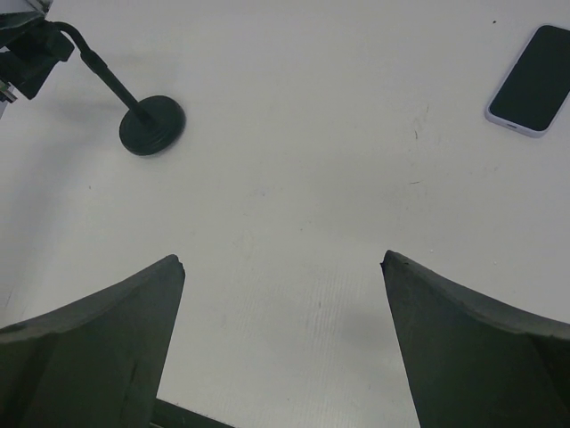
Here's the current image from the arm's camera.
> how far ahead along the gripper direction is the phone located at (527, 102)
30.0 centimetres.
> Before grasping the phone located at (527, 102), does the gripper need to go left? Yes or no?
No.
